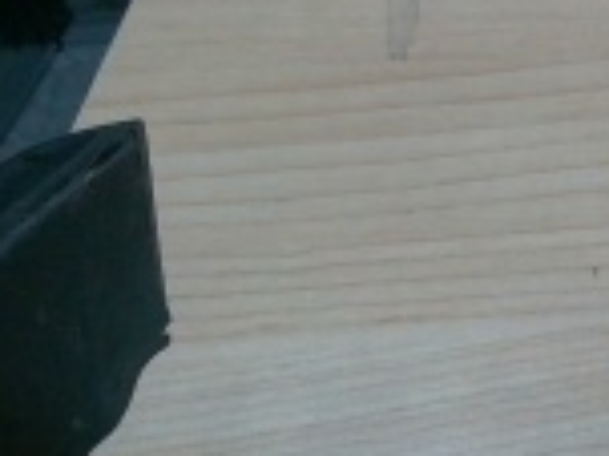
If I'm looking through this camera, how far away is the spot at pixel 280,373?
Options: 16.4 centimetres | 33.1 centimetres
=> 16.4 centimetres
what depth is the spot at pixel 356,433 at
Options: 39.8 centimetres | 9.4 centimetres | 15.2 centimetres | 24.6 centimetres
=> 15.2 centimetres
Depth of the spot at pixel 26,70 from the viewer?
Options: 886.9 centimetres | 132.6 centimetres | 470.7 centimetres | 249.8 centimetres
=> 132.6 centimetres
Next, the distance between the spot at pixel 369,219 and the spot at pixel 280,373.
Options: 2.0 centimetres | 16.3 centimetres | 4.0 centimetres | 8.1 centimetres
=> 4.0 centimetres
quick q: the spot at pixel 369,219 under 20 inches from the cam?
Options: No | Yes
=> Yes
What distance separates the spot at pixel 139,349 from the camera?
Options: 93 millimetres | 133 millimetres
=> 93 millimetres
